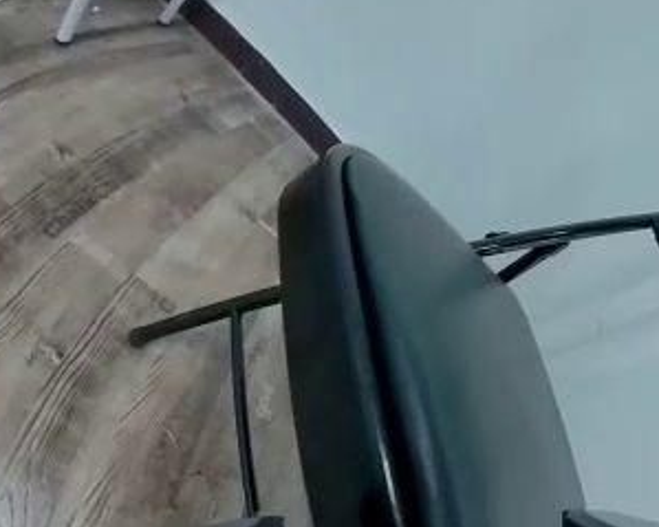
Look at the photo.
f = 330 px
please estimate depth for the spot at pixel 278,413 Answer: 554 mm
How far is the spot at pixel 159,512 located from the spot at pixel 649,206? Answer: 1574 mm
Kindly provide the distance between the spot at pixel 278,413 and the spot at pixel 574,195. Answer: 1151 mm
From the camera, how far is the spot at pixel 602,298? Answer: 860 mm
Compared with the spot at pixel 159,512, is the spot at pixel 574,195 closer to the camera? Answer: No
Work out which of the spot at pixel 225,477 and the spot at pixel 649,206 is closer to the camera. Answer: The spot at pixel 225,477
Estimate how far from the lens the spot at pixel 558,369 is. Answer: 881 mm
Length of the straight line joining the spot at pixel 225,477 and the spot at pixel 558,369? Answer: 1020 mm
